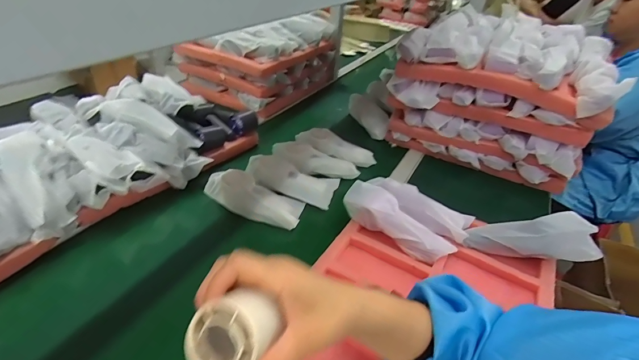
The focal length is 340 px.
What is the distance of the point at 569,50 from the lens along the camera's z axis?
78.8cm

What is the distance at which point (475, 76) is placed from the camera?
0.718 metres

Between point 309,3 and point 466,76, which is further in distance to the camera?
point 309,3

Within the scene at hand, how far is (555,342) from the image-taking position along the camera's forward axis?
266 millimetres

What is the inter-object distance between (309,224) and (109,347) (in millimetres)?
426

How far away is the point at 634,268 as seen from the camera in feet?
3.668

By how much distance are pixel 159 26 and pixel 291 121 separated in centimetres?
54.2

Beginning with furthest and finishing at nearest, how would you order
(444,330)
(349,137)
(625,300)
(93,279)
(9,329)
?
(625,300) → (349,137) → (93,279) → (9,329) → (444,330)

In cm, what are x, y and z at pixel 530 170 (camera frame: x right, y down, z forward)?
(48.8, -2.3, 78.2)

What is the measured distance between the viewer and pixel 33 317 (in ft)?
1.820

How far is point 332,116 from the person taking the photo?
3.558 feet

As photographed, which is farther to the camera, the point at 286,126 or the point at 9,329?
the point at 286,126

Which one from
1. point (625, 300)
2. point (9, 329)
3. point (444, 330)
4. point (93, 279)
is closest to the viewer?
point (444, 330)

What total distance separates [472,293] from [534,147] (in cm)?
51.6

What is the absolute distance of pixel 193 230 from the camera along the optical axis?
29.27 inches

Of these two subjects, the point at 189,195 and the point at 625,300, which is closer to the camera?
the point at 189,195

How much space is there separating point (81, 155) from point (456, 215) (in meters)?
0.692

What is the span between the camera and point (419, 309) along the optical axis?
1.117ft

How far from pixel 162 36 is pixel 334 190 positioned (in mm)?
891

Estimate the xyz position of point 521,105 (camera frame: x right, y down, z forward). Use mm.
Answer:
(422, -156, 706)

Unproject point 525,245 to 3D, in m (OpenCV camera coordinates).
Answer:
(0.336, 0.106, 0.552)

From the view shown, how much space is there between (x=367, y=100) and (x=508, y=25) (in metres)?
0.400

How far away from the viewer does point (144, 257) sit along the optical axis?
689 mm
